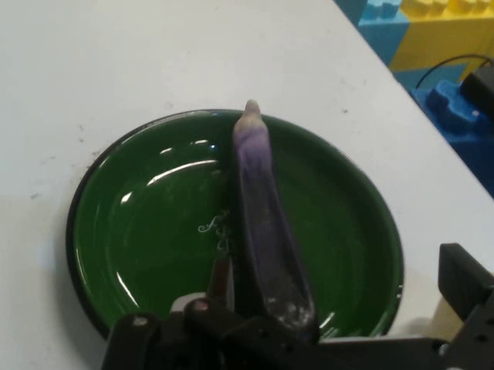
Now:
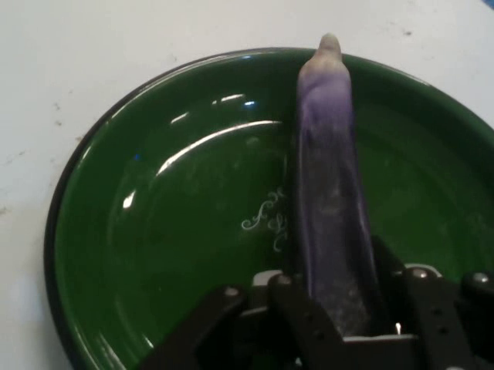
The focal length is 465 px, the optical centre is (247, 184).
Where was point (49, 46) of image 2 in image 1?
[80, 82]
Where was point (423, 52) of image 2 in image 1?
[351, 126]
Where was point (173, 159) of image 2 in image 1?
[158, 177]
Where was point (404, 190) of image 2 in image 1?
[313, 221]
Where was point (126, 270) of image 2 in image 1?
[116, 246]
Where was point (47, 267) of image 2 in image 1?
[68, 233]
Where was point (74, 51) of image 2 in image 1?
[98, 89]
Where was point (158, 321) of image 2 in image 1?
[132, 281]
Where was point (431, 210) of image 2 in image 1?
[328, 237]
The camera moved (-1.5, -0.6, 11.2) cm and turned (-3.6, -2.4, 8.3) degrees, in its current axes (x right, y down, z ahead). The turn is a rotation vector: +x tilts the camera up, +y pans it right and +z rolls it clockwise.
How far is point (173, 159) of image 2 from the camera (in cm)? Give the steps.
Same point in image 1: (158, 177)
Lens distortion: small
Without the rotation = (158, 177) rotated by (3.6, 2.4, -8.3) degrees = (176, 159)
Disparity in x = 176 − 173 = 3 px, too small to triangulate
Depth ≈ 24.8 cm
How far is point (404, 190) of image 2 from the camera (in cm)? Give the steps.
Same point in image 1: (313, 221)
Lens distortion: small
Without the rotation = (313, 221) rotated by (3.6, 2.4, -8.3) degrees = (335, 181)
Disparity in x = 335 − 404 = -69 px
Pixels from centre = 335 − 247 = 88 px
Depth = (focal length × move right − pixels from centre × move ahead) / disparity = (465 × (-1.5) − 88 × 11.2) / (-69) = (-697.5 − 985.6) / (-69) = -1683.1 / (-69) = 24.4 cm
